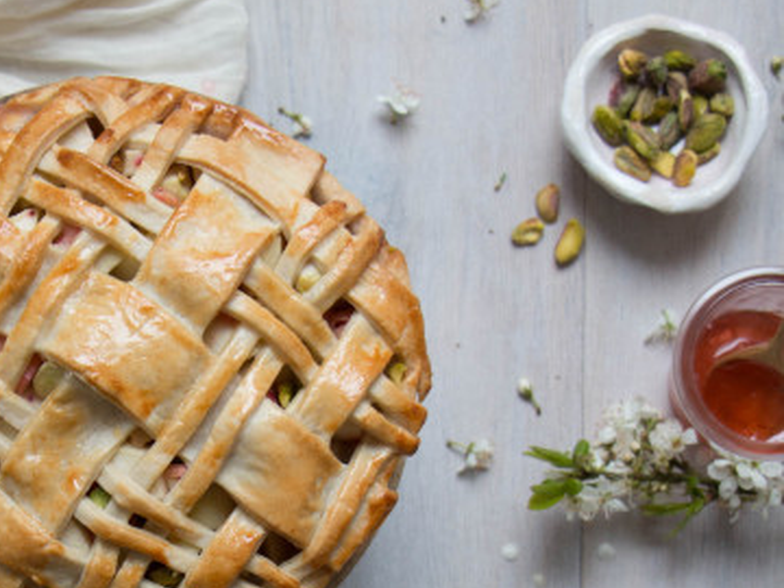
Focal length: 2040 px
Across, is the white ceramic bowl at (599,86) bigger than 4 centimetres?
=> yes
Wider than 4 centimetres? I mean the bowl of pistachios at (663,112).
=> yes
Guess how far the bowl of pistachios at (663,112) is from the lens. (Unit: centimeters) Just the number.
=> 77.1
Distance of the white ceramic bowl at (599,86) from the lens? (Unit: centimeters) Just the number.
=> 77.6
